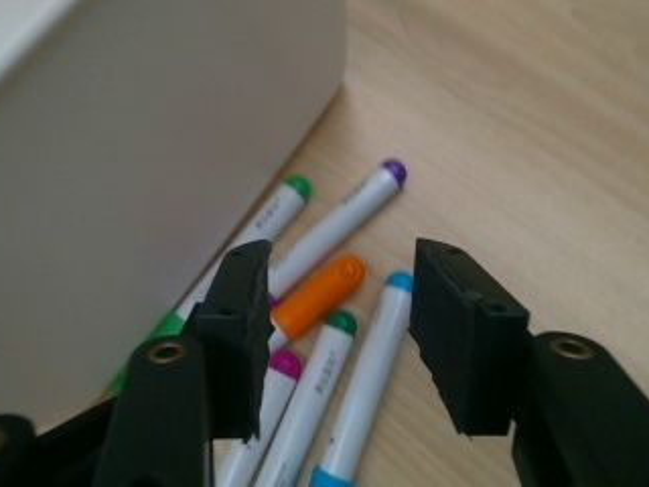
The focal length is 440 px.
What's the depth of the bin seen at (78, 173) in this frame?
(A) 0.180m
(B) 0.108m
B
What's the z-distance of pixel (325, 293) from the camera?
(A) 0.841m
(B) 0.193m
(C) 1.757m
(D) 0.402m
B
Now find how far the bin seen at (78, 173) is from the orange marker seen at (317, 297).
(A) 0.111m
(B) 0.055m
A
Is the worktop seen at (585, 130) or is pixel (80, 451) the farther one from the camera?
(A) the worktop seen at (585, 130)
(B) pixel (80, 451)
A
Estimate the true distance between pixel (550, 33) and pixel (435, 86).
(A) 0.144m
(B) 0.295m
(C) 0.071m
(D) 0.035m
C
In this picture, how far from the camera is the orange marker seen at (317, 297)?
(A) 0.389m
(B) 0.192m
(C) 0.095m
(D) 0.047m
B
